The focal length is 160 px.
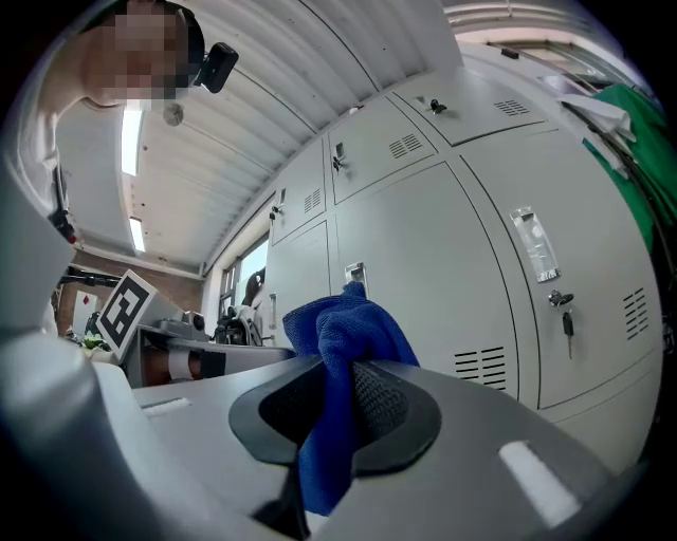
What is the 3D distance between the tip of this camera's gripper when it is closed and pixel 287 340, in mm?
324

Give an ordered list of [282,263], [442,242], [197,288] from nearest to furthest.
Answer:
1. [442,242]
2. [282,263]
3. [197,288]

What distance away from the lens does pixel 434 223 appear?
0.231m

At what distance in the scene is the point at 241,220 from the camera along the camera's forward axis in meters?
2.096

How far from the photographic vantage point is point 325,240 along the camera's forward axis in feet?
1.230

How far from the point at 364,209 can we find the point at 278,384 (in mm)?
332

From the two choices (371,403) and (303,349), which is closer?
(371,403)

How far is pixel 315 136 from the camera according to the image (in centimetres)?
129.5

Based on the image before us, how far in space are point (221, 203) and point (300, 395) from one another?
8.991ft

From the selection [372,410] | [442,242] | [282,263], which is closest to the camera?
[372,410]

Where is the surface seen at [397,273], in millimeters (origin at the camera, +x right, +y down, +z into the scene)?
(95, 1, 253)

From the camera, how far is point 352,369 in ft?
0.309

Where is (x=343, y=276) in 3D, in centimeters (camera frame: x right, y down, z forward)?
(0.8, 0.8, 31.9)

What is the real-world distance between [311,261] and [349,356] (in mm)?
314

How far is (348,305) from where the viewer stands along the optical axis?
0.380 feet

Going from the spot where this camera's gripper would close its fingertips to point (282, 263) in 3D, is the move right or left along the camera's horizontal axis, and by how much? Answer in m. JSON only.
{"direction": "left", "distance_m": 0.164}

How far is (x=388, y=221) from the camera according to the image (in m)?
0.284

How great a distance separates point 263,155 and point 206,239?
2211 millimetres

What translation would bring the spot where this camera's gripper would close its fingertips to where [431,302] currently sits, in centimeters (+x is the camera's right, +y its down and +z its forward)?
(13.9, -0.9, 10.4)

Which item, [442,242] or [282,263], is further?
[282,263]

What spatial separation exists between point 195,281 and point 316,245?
15.660ft

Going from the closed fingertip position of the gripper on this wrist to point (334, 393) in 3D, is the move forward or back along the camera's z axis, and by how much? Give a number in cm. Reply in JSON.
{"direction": "back", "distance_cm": 1.8}

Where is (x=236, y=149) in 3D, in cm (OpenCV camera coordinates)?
(-110.6, -132.4, 129.1)

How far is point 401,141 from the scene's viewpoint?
11.99 inches

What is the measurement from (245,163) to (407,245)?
208.9 cm

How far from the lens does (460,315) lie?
182 millimetres

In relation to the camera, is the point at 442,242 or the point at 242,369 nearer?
the point at 242,369
